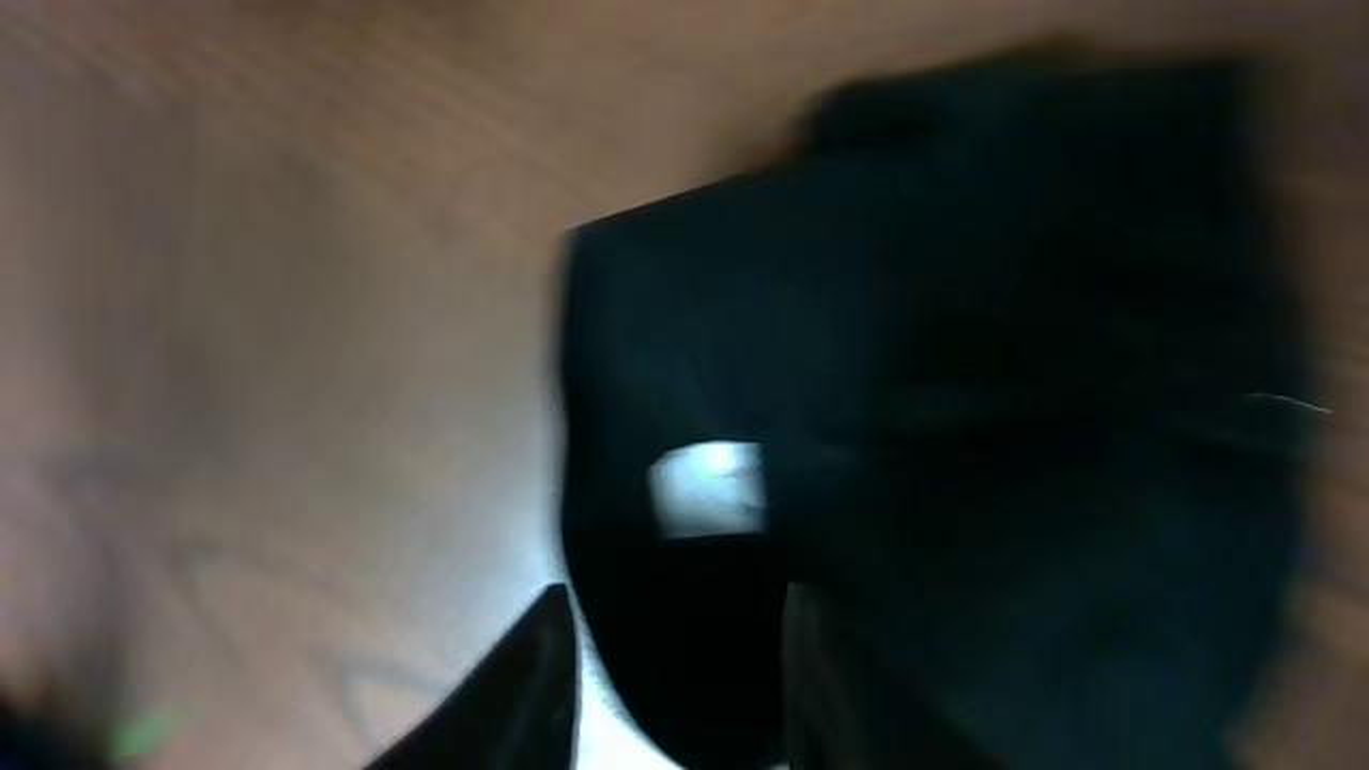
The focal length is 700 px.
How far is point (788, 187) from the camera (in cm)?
21.4
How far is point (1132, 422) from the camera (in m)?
0.213
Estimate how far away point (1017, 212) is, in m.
0.212
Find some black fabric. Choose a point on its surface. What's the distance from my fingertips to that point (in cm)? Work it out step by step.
Where the fingertips would meet: at (676, 637), depth ~ 9.5 cm
Black fabric: at (963, 309), depth ~ 21.7 cm
Ahead = object depth - fingertip depth = 21.7 - 9.5 = 12.2 cm
Right of the fingertips ~ 9.0 cm
Down from the fingertips ~ -5.8 cm
Straight-line distance = sqrt(ahead**2 + right**2 + down**2) = sqrt(12.2**2 + 9.0**2 + (-5.8)**2) = 16.2 cm
